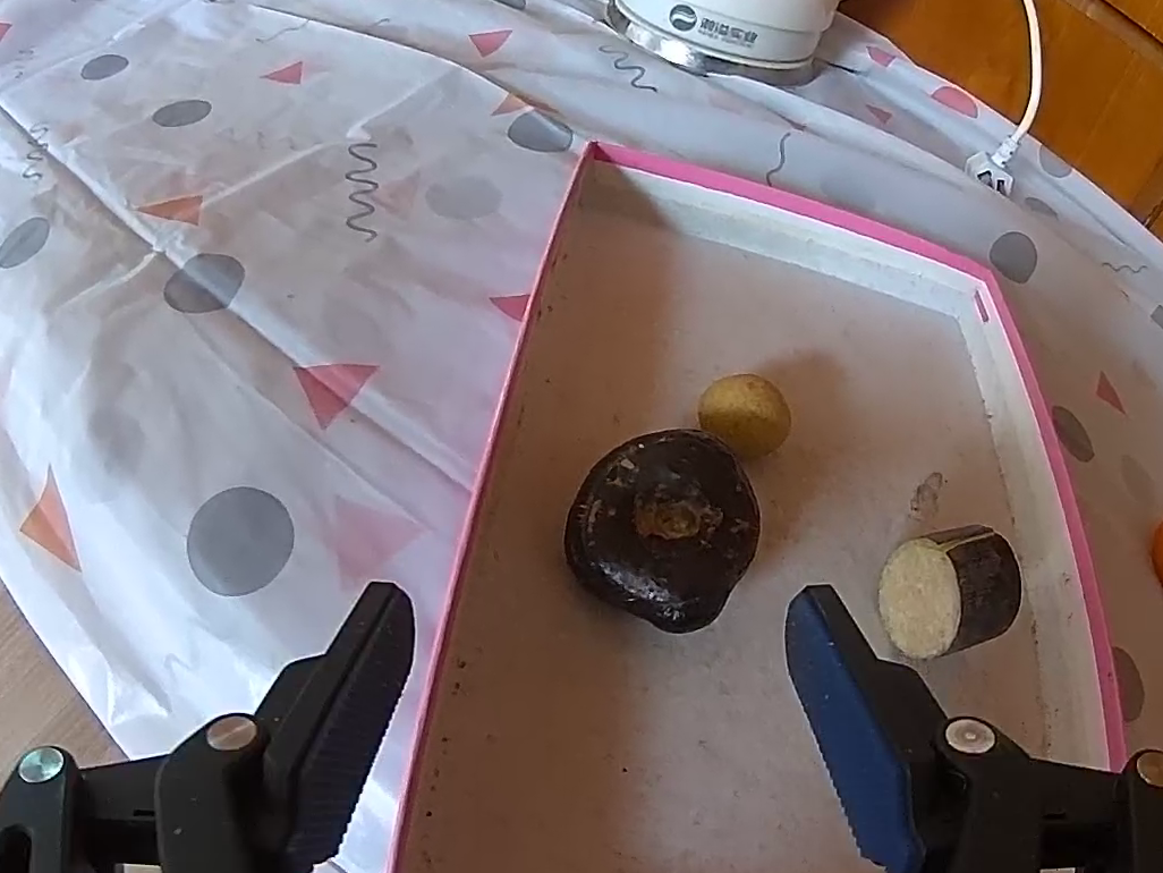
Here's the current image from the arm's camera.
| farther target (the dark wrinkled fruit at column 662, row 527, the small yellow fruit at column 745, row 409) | The small yellow fruit. |
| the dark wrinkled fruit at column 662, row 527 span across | 4.4 cm. |
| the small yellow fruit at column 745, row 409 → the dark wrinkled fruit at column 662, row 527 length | 5.2 cm. |
